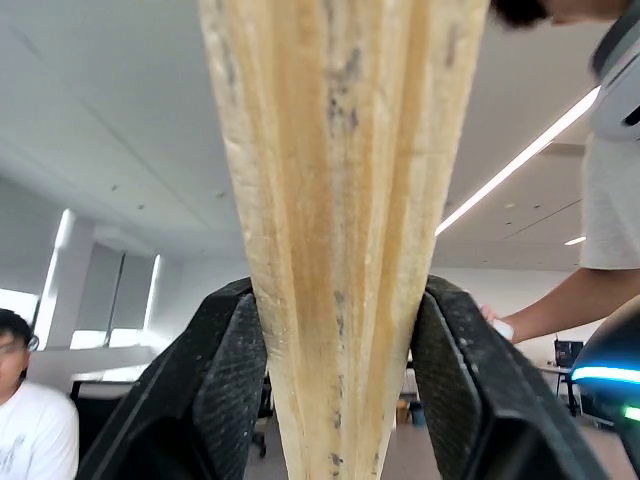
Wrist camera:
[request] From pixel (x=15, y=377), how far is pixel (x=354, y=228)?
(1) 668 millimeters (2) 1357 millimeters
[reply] (2) 1357 millimeters
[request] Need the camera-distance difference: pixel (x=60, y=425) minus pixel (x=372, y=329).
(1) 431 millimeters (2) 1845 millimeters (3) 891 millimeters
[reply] (3) 891 millimeters
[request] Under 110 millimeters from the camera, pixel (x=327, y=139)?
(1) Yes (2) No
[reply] (1) Yes
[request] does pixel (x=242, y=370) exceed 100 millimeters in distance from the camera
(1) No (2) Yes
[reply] (1) No
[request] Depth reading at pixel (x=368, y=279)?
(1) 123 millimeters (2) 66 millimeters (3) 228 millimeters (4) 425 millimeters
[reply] (2) 66 millimeters
